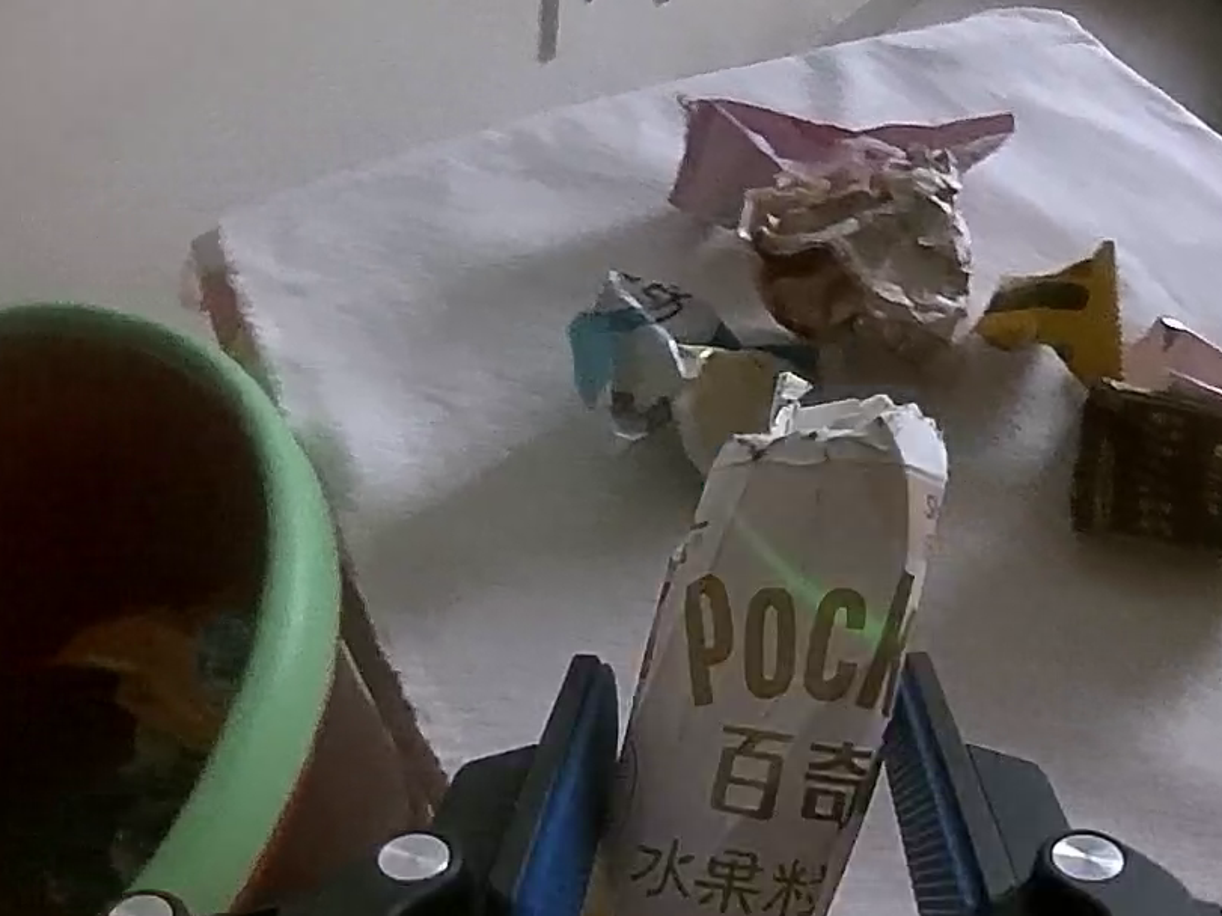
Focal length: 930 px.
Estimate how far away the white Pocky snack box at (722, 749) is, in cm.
10.9
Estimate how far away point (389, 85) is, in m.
0.553
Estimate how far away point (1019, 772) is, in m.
0.096
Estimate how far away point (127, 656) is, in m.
0.311
